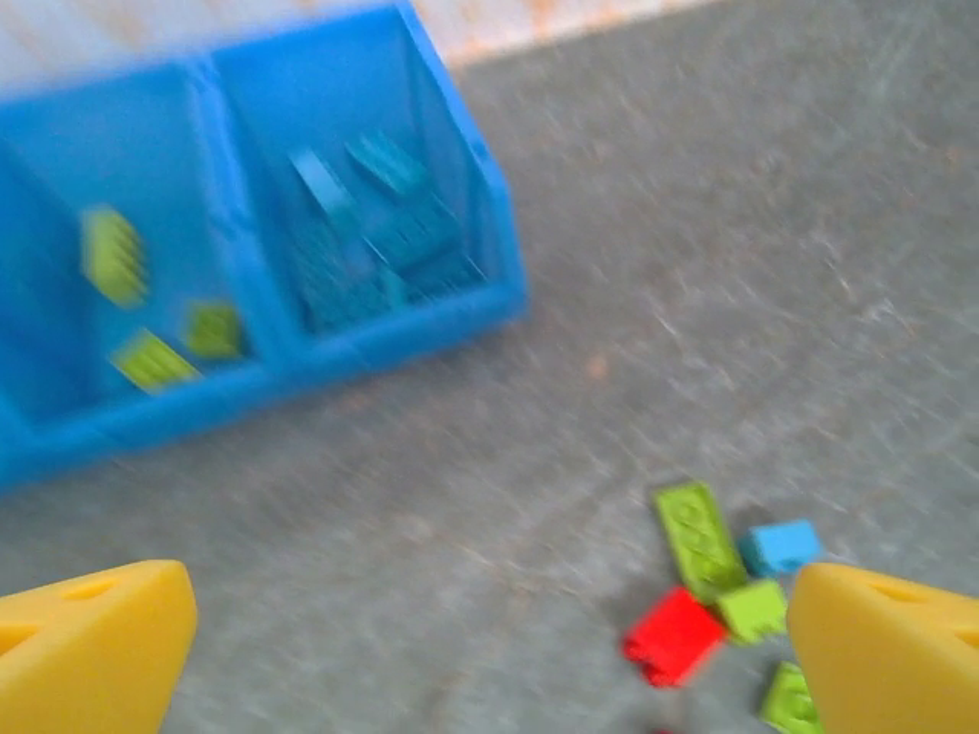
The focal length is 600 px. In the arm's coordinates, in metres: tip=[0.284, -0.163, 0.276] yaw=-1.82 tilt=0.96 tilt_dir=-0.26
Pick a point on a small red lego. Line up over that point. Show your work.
Small red lego: pixel (678, 635)
Going straight down, the gripper lands at: (491, 669)
Error right in the image ~ 0.095 m
Error up in the image ~ 0.014 m
Image right, in the arm's axes = (cos(yaw), sin(yaw)) = (cos(-1.82), sin(-1.82)) = (-0.247, -0.969)
Image up, in the arm's axes = (-sin(yaw), cos(yaw)) = (0.969, -0.247)
Move = error right * image right + error up * image up = 0.095 * (-0.247, -0.969) + 0.014 * (0.969, -0.247) = (-0.010, -0.096) m
Goal = tip + move = (0.284, -0.163) + (-0.010, -0.096) = (0.274, -0.259) m
Length of the move = sqrt((-0.010)**2 + (-0.096)**2) = 0.097 m
Lined up to begin with (within 0.02 m)? 0.097 >= 0.02, so no
